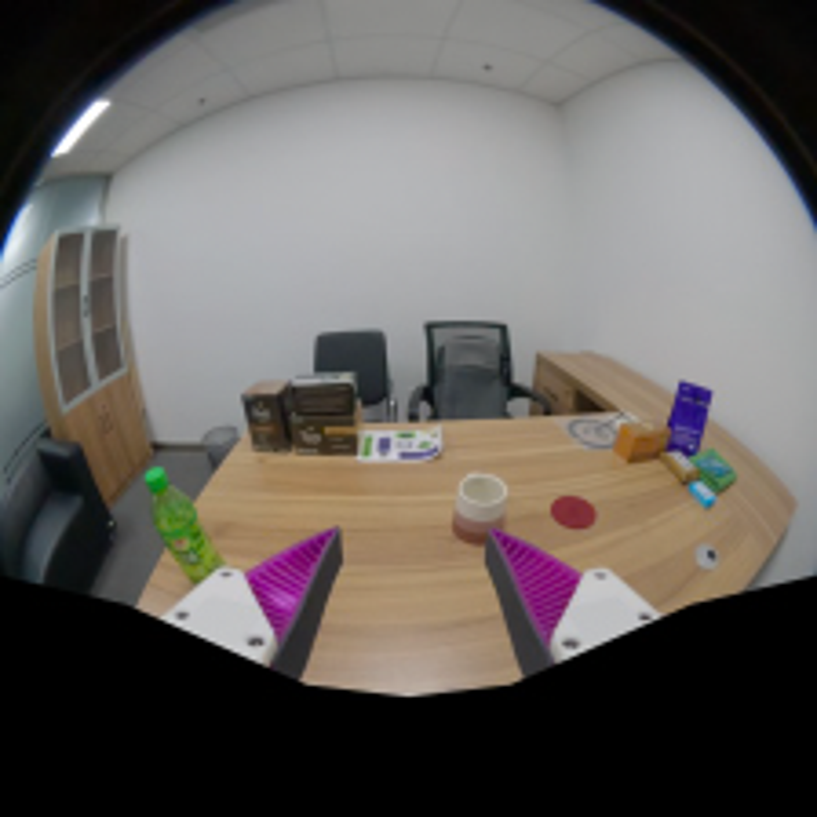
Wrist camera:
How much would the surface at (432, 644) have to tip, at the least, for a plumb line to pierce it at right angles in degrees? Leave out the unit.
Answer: 0
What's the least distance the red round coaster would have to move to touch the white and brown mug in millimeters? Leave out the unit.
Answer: 107
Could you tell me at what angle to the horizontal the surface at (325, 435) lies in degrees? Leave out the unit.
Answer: 89
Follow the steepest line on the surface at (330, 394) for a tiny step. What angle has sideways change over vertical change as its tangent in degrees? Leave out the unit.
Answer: 3
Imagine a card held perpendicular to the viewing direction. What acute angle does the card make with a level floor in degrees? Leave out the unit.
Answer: 66
